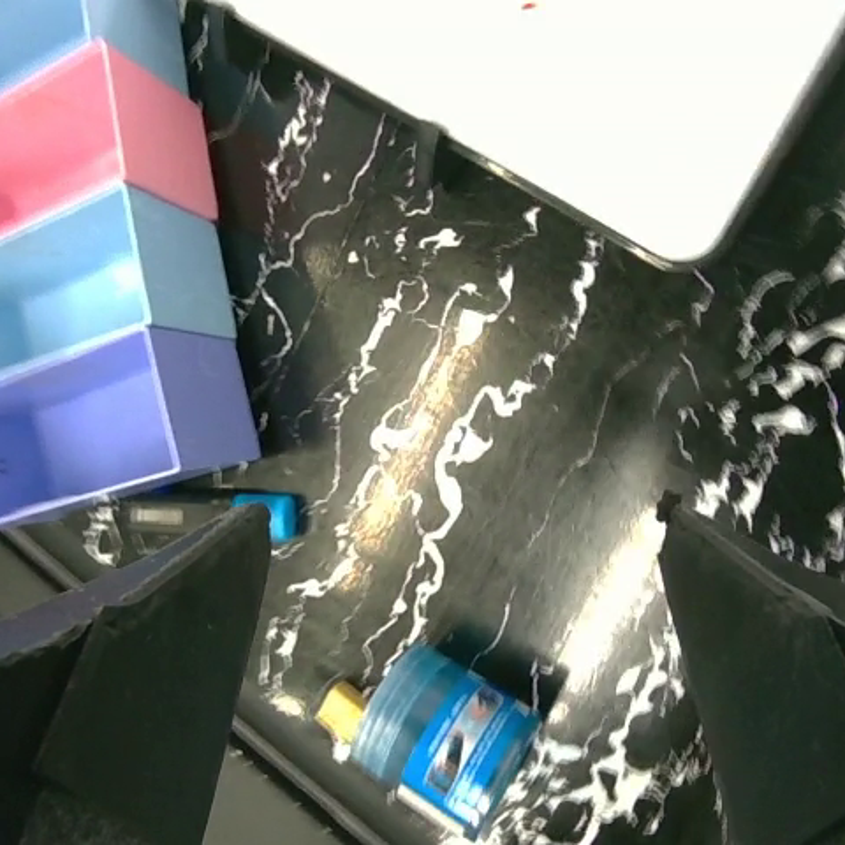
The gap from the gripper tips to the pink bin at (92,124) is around 389 millimetres.
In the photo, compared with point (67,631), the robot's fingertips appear higher.
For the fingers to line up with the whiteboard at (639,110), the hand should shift 74 millimetres right.
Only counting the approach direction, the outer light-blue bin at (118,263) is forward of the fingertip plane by 272 millimetres.
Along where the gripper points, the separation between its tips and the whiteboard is 203 millimetres.
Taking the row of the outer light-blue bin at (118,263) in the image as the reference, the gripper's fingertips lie below it.
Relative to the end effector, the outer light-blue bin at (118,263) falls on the left.
